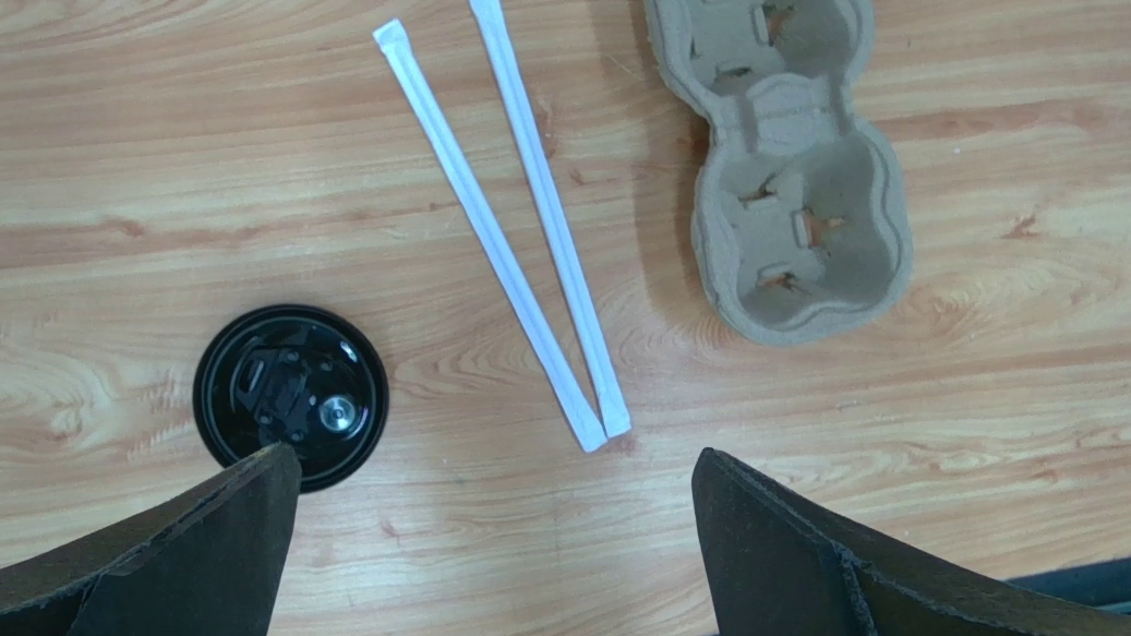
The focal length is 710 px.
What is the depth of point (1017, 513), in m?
0.413
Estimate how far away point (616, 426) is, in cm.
38.0
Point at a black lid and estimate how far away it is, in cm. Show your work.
Position in the image: (292, 375)
Edges: (200, 364), (383, 424)
Size in pixels = √((383 − 200)² + (424 − 364)²) = 193 px
Actual size ≈ 8.9 cm
Distance from the camera = focal length × actual size / size in pixels = 710 × 8.9 / 193 = 32.7 cm
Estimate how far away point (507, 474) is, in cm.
37.7
